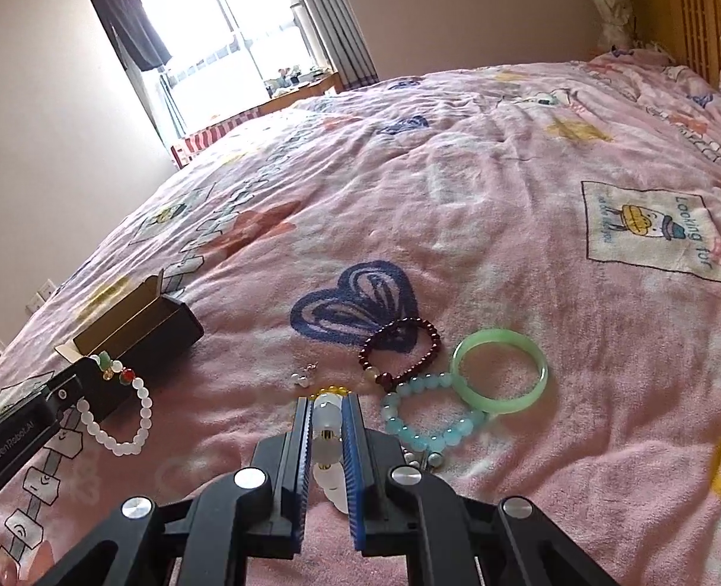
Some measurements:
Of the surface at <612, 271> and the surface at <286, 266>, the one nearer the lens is the surface at <612, 271>.
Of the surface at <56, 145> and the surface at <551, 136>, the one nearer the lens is the surface at <551, 136>.
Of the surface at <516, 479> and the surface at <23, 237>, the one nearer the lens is the surface at <516, 479>.
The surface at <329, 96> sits 49 inches from the camera.
